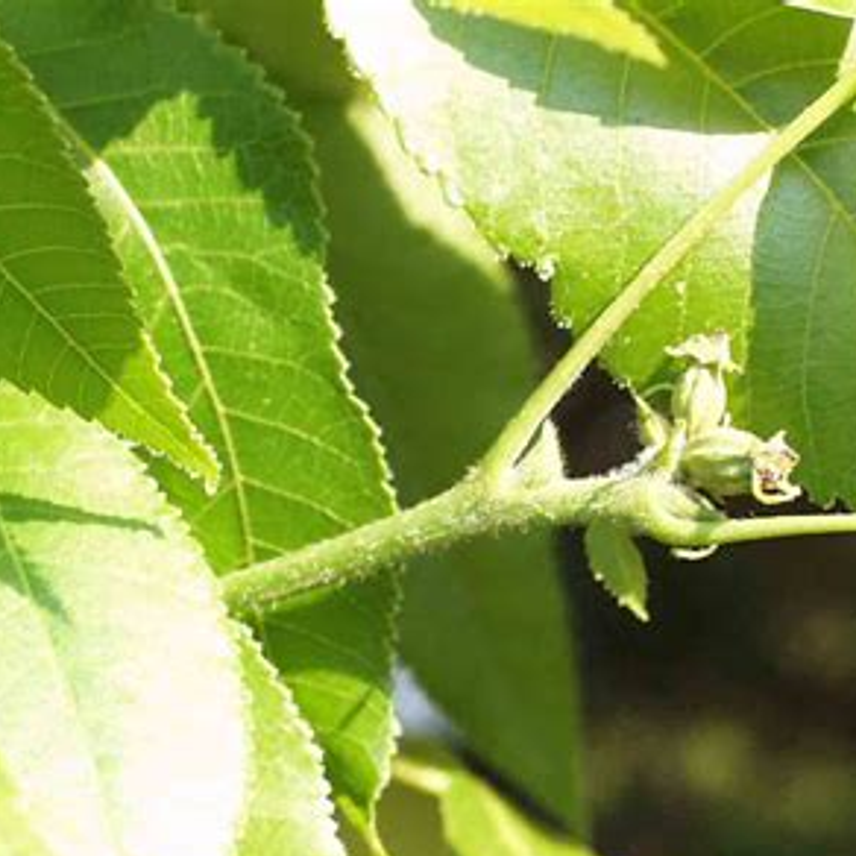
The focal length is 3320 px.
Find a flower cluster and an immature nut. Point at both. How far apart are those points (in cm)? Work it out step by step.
Flower cluster: at (713, 432), depth ≈ 33.8 cm
Immature nut: at (740, 464), depth ≈ 33.6 cm
Difference in the image plane ≈ 0.4 cm
Depth difference = 33.8 - 33.6 = 0.2 cm
Distance = sqrt(difference in the image plane^2 + depth difference^2) = sqrt(0.4^2 + 0.2^2) = 0.4 cm
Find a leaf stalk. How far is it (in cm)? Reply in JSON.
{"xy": [669, 262], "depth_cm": 34.4}
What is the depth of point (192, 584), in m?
0.325
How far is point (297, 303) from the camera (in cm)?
36.9
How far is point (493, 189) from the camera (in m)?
0.355
